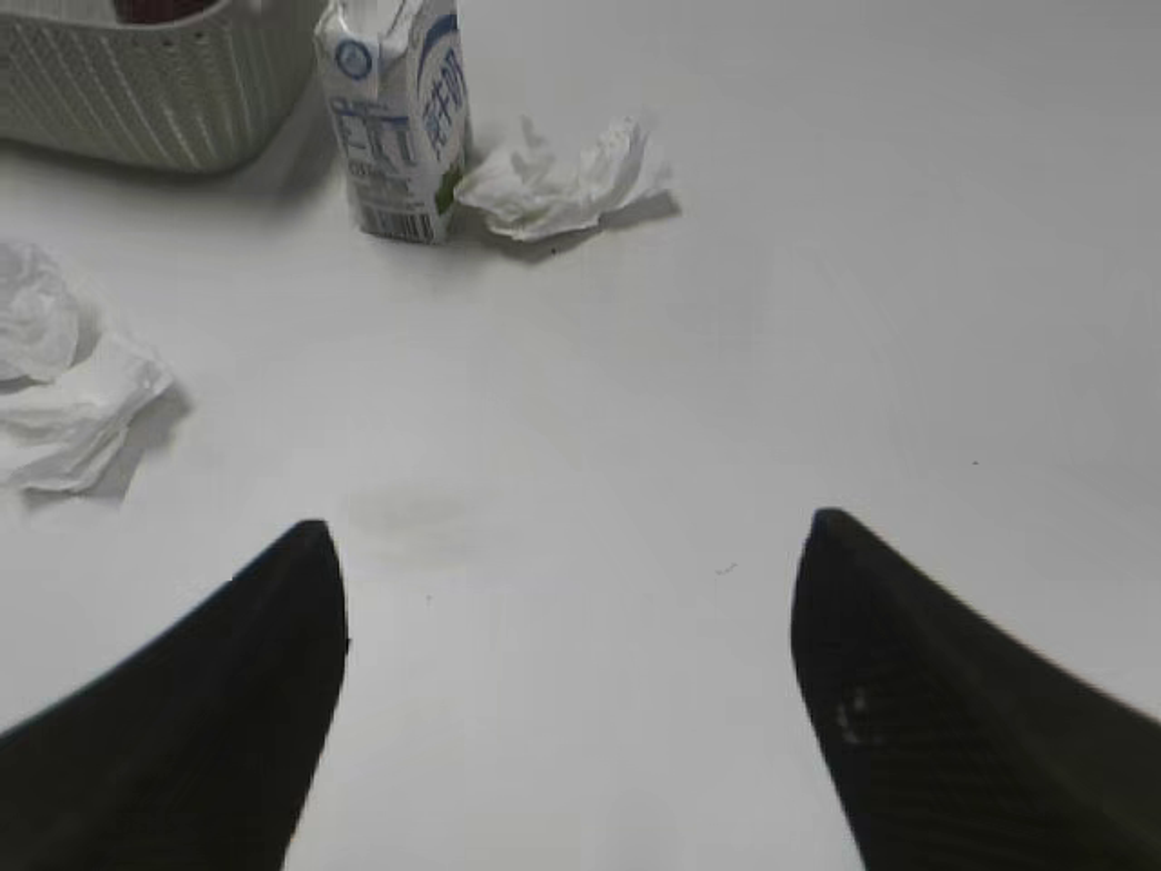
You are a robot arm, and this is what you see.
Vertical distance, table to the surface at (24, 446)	1.7 cm.
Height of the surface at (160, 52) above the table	8.4 cm.
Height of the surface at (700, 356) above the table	0.0 cm.
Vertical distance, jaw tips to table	20.5 cm.
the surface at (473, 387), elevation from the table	0.0 cm.
